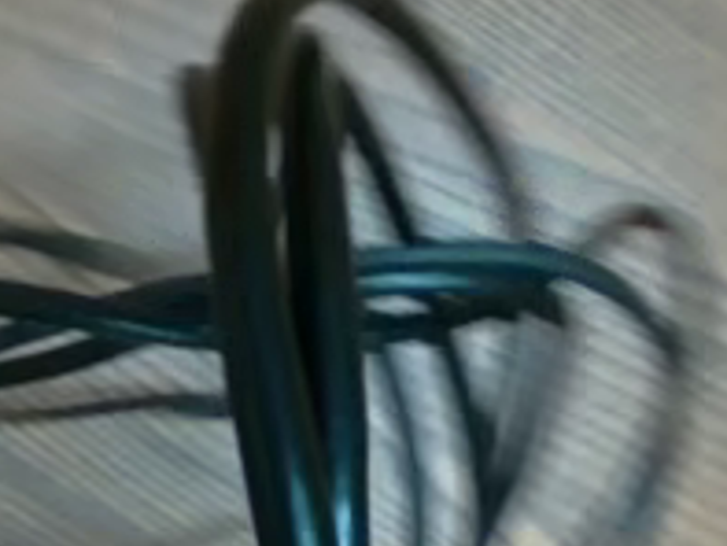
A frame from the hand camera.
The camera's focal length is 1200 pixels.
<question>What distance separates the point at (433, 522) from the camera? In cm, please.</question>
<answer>Depth: 40.4 cm.</answer>
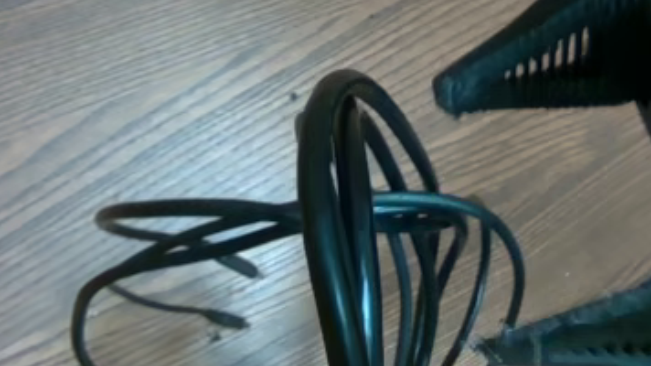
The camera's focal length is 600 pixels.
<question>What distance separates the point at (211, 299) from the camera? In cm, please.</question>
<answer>Depth: 39.7 cm.</answer>
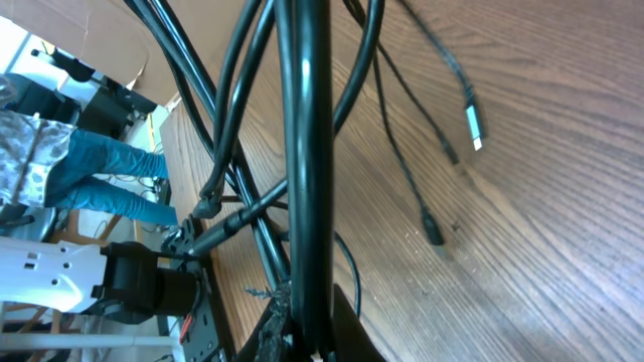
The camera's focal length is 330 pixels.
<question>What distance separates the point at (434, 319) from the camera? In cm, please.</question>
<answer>Depth: 29.6 cm.</answer>
